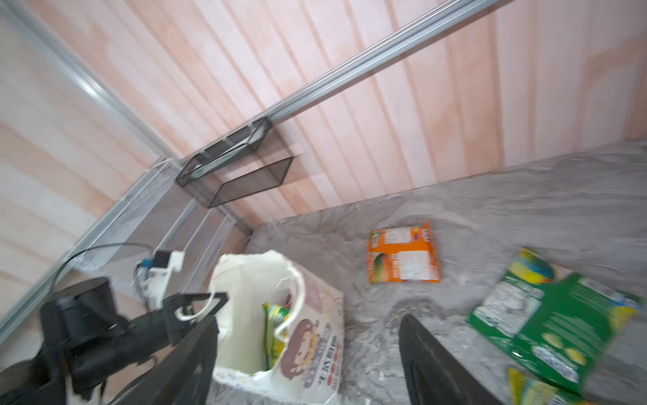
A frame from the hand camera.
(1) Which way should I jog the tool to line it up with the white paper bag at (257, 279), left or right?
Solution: Left.
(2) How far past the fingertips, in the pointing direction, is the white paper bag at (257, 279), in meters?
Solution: 0.287 meters.
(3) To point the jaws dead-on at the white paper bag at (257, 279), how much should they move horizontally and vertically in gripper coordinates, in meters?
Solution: 0.113 meters left, 0.257 meters down.
